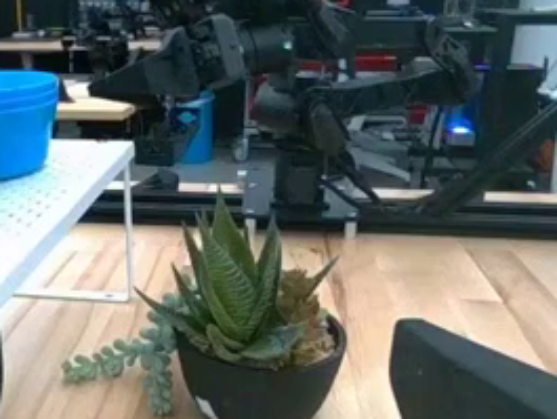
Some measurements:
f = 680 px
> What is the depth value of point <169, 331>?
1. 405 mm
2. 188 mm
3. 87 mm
1. 405 mm
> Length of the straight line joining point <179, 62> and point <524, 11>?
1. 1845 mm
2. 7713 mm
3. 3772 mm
3. 3772 mm
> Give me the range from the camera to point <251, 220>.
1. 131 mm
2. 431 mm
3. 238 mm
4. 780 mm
4. 780 mm
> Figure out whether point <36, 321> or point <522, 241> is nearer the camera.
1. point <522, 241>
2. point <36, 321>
2. point <36, 321>
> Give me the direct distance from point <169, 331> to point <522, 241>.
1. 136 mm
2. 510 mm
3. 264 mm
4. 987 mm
2. 510 mm
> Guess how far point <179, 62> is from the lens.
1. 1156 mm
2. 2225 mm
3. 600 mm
3. 600 mm
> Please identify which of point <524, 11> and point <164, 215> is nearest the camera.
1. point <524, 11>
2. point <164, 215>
2. point <164, 215>
